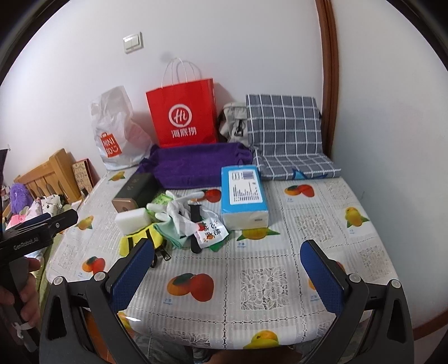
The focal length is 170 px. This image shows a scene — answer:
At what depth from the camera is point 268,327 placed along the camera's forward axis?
7.69 inches

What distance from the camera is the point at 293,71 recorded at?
54.8cm

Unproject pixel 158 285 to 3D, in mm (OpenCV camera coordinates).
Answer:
(-125, 173, 263)

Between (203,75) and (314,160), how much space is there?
0.53m

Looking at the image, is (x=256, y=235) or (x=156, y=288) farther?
(x=256, y=235)

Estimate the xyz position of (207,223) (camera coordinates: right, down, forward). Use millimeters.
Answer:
(-42, 67, 348)

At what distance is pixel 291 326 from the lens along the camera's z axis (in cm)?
18.9

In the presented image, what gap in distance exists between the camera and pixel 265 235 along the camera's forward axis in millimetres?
336

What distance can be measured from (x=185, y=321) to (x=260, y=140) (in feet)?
1.73

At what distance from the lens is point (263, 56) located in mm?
517

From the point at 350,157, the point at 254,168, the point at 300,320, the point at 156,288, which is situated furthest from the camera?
the point at 350,157

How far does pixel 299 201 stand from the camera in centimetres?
40.1

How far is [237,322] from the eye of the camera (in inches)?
8.16

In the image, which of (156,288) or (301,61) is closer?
(156,288)

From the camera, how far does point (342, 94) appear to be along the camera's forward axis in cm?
50.8

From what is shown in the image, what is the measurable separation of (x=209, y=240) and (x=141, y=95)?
67.2 cm

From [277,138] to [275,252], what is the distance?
381 mm
